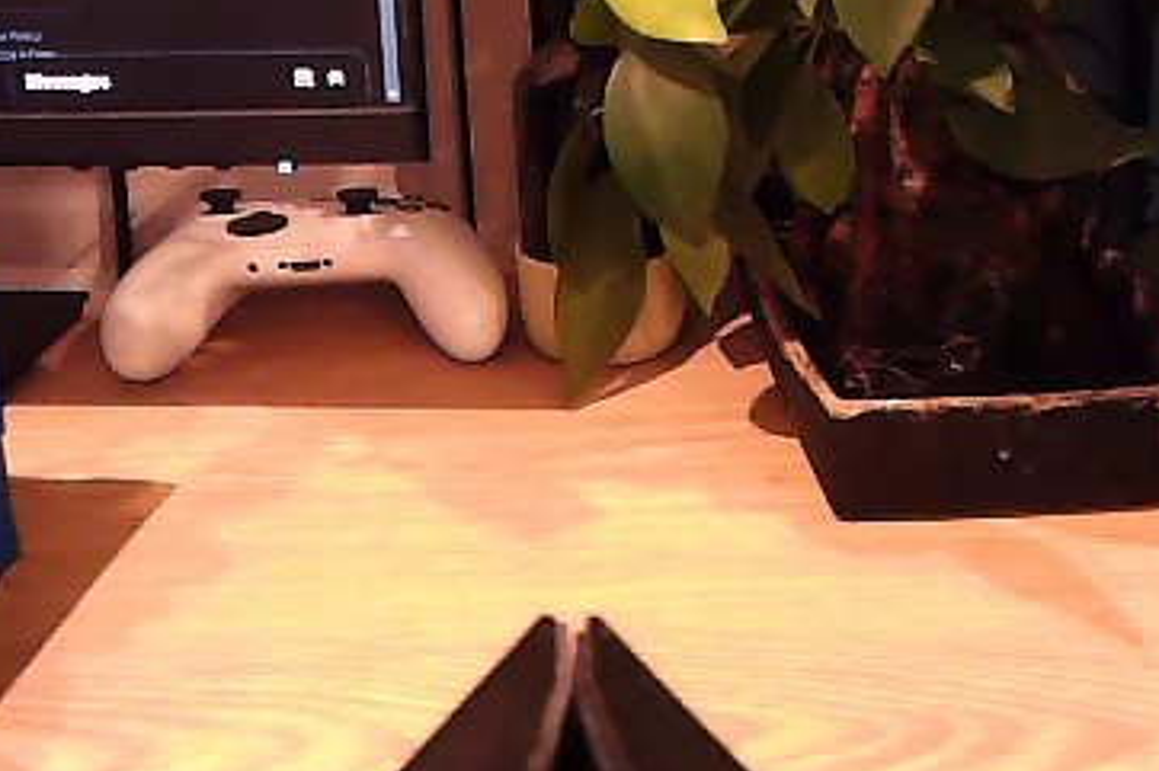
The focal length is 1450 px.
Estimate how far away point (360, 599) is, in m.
0.42
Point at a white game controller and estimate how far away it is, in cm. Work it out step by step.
Position in the image: (369, 235)
Edge pixels: (116, 288), (493, 266)
Apparent size = √((493 - 116)² + (288 - 266)²) = 378 px
Physical size ≈ 14.7 cm
Depth = focal length · physical size / apparent size = 1450 · 14.7 / 378 = 56.4 cm
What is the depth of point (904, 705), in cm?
36.7
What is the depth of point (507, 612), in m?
0.41
